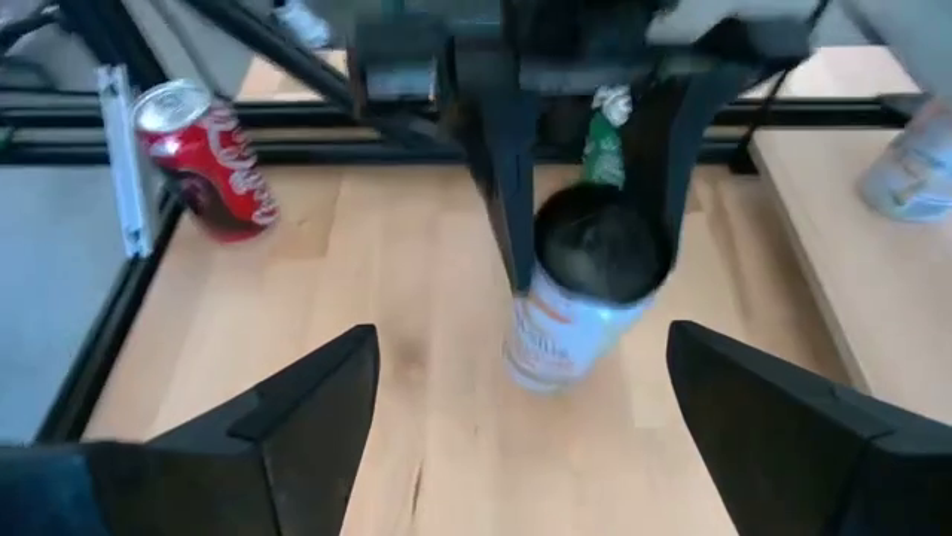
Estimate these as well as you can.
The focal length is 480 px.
Measured across, the red can seen at 194,139 comes to 63mm.
From where the picture was taken, the white can seen at 570,326 is about 195mm away.
